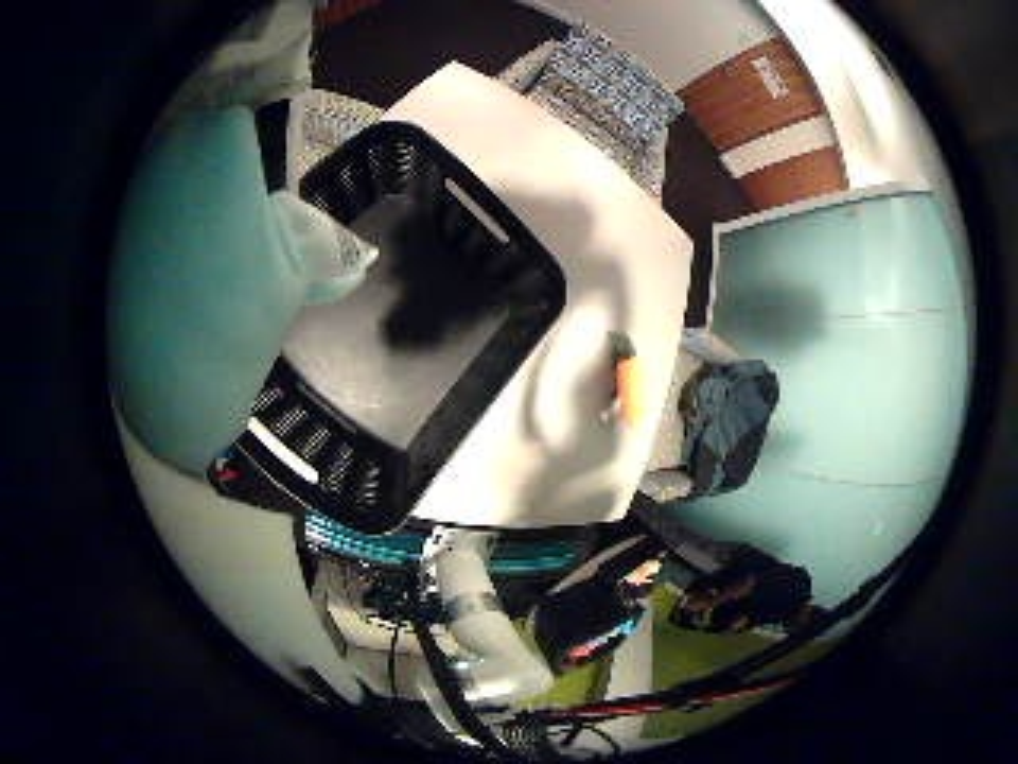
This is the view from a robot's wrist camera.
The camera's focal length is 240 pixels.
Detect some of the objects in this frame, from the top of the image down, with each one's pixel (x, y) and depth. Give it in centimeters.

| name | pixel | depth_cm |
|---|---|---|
| orange object | [628, 367] | 41.7 |
| dark gray backpack | [726, 409] | 107.5 |
| black plastic basket | [370, 482] | 21.4 |

